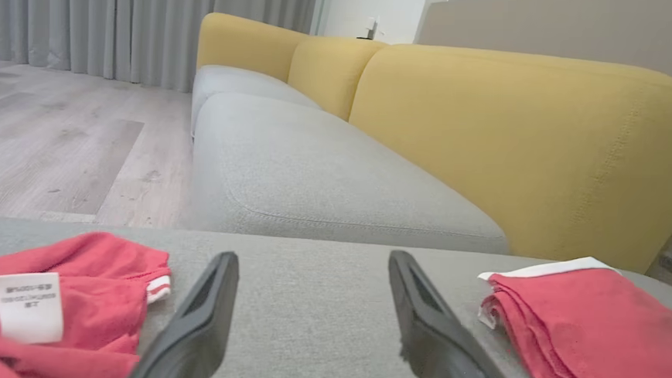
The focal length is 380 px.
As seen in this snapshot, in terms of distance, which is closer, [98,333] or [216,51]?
[98,333]

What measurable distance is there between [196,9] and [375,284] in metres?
3.40

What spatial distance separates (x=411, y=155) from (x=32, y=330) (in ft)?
3.58

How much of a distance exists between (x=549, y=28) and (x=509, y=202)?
0.69 metres

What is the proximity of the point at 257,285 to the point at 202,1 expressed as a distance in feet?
11.20

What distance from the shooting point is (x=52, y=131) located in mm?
1595

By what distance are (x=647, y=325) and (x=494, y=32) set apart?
1355 millimetres

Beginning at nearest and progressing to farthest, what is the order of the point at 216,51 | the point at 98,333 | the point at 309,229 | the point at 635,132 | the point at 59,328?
the point at 59,328 < the point at 98,333 < the point at 309,229 < the point at 635,132 < the point at 216,51

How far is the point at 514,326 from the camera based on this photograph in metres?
0.27

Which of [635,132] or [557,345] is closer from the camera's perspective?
[557,345]

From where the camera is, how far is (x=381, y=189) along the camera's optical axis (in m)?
0.69

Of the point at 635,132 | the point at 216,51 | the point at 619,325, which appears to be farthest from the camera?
the point at 216,51

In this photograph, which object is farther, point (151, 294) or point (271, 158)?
point (271, 158)

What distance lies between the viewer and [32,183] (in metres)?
1.11

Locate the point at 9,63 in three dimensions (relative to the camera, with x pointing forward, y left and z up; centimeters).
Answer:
(267.4, 238.7, 93.1)

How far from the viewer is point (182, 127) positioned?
7.119 feet

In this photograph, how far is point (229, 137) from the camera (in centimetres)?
84.6

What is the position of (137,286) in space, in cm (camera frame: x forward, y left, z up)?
(20.7, 11.5, -5.6)

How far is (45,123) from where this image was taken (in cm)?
167.0

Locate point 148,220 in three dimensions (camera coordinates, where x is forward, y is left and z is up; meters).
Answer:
(1.078, 0.554, -0.092)

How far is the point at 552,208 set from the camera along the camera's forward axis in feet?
2.38

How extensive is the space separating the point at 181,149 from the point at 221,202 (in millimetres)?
1352

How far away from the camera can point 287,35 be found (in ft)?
8.65
